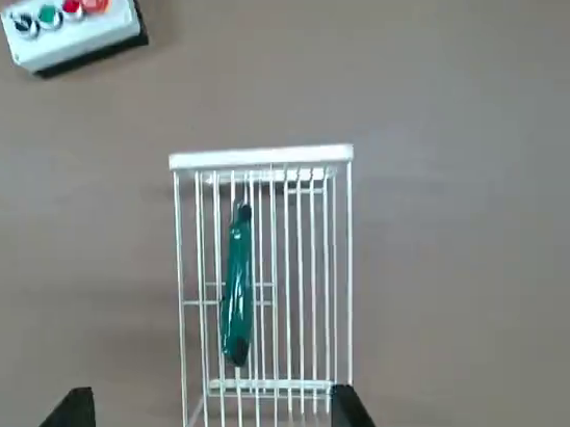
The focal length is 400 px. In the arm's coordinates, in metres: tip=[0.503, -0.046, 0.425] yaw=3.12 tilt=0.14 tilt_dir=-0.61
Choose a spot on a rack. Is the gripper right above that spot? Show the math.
Rack: at (340, 265)
Going straight down, the gripper lands at: (268, 274)
Gap right in the picture ≈ 0.100 m
Gap up in the picture ≈ 0.013 m
Picture right, in the arm's axes = (cos(yaw), sin(yaw)) = (cos(3.12), sin(3.12)) = (-1.000, 0.022)
Picture up, in the arm's axes = (-sin(yaw), cos(yaw)) = (-0.022, -1.000)
Move = gap right · picture right + gap up · picture up = 0.100 · (-1.000, 0.022) + 0.013 · (-0.022, -1.000) = (-0.100, -0.011) m
Target = tip + move = (0.503, -0.046) + (-0.100, -0.011) = (0.403, -0.057) m
Length of the move = √((-0.100)² + (-0.011)²) = 0.101 m
Lined up (within 0.02 m)? 0.101 ≥ 0.02, so no
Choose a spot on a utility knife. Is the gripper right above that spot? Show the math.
Utility knife: at (238, 286)
Going straight down, the gripper lands at: (268, 274)
Gap right in the picture ≈ -0.025 m
Gap up in the picture ≈ 0.001 m
Picture right, in the arm's axes = (cos(yaw), sin(yaw)) = (cos(3.12), sin(3.12)) = (-1.000, 0.022)
Picture up, in the arm's axes = (-sin(yaw), cos(yaw)) = (-0.022, -1.000)
Move = gap right · picture right + gap up · picture up = -0.025 · (-1.000, 0.022) + 0.001 · (-0.022, -1.000) = (0.025, -0.002) m
Target = tip + move = (0.503, -0.046) + (0.025, -0.002) = (0.528, -0.048) m
Length of the move = √(0.025² + (-0.002)²) = 0.025 m
Lined up (within 0.02 m)? 0.025 ≥ 0.02, so no
